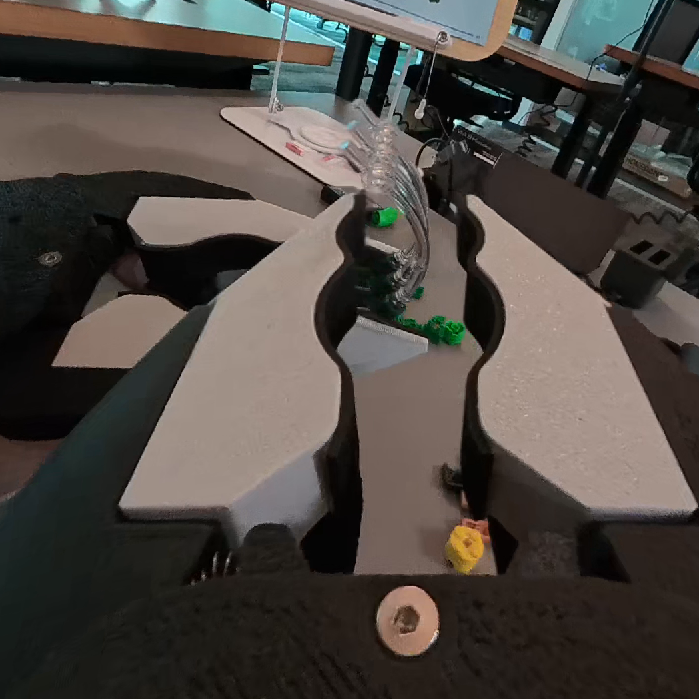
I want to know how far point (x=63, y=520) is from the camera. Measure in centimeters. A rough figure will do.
Depth: 7 centimeters.
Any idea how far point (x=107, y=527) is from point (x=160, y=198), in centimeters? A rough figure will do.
Looks like 14 centimeters.
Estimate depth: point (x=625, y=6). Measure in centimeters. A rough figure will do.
315 centimeters or so.
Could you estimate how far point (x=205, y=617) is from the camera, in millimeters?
Approximately 58 millimeters.
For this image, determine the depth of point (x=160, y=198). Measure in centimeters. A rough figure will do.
Depth: 19 centimeters.
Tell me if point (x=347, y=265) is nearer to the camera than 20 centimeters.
Yes
